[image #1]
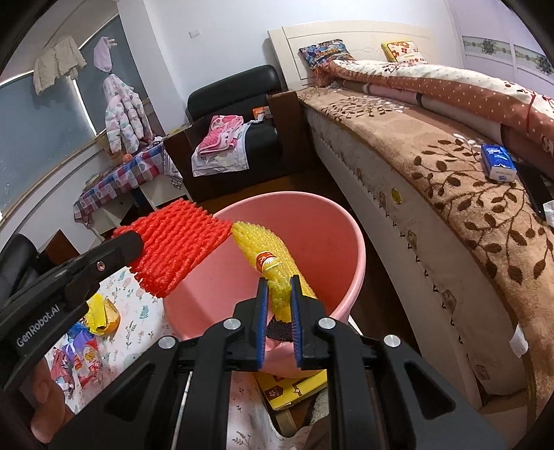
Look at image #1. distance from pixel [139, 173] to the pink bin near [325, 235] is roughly 1555 mm
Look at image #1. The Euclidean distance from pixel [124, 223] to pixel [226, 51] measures 1911 mm.
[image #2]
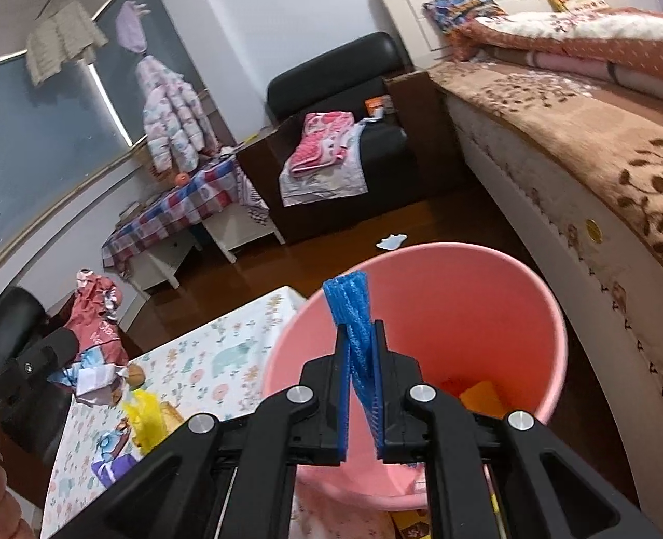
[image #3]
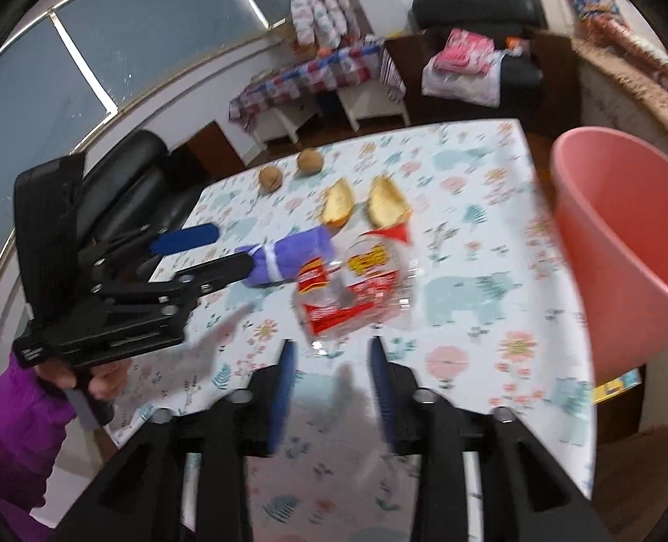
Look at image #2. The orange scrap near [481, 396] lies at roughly 315 mm from the camera.
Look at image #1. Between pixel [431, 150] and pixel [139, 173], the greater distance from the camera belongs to pixel [139, 173].
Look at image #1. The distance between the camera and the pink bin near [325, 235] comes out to 273 mm.
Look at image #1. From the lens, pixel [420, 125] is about 385 mm away.
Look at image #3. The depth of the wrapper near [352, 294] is 179 mm.
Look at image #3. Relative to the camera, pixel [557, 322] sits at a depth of 116 mm.
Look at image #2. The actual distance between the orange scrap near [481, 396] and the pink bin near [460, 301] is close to 127 mm.
